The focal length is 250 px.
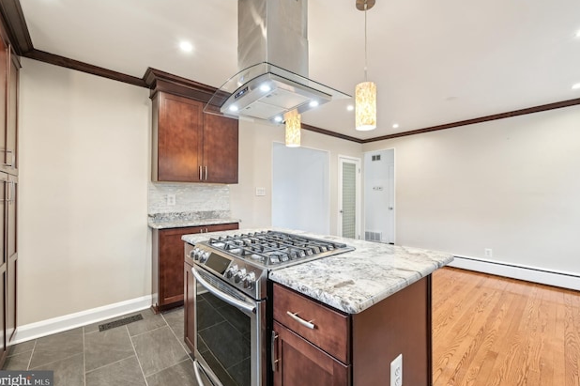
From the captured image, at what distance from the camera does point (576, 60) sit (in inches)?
94.0

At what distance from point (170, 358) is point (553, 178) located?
5062 mm

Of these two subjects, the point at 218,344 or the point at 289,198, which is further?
the point at 289,198

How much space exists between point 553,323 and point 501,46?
268cm

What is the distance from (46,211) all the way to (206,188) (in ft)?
5.01

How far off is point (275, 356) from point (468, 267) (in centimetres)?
440

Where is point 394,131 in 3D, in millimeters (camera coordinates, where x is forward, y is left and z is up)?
(5094, -2110, 1231)

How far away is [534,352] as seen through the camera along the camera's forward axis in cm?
206

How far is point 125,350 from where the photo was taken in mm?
2032

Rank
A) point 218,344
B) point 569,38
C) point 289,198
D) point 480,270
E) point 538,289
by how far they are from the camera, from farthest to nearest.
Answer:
point 289,198 > point 480,270 > point 538,289 > point 569,38 > point 218,344

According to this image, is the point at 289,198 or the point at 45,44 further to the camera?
the point at 289,198

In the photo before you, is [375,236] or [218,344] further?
[375,236]

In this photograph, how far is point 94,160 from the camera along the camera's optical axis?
2517mm

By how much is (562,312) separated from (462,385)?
2.04m

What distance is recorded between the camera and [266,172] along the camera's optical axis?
3977 millimetres

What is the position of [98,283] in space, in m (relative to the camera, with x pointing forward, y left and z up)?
(2.54, 1.93, -0.91)

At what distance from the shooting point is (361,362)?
89 cm

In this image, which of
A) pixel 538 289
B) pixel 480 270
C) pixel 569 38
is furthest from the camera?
pixel 480 270

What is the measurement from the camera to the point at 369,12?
176cm

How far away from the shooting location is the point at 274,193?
616 cm

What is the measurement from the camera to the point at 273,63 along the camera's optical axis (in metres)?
1.46

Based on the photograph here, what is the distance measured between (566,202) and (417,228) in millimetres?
2045

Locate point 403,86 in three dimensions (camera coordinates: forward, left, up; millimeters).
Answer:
(2993, -1341, 1258)
